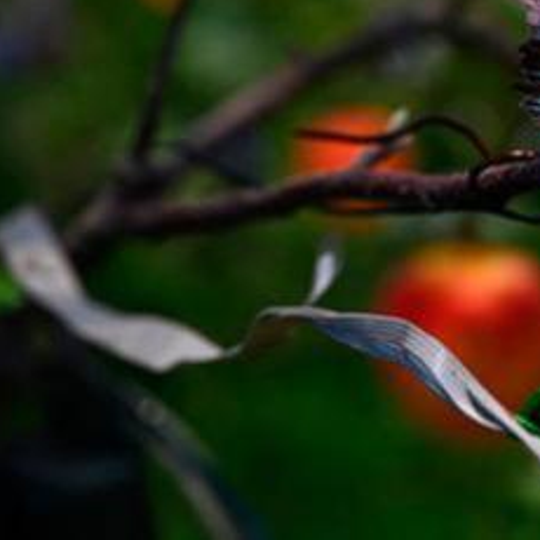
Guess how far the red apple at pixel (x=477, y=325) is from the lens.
Estimated at 100.6 cm.
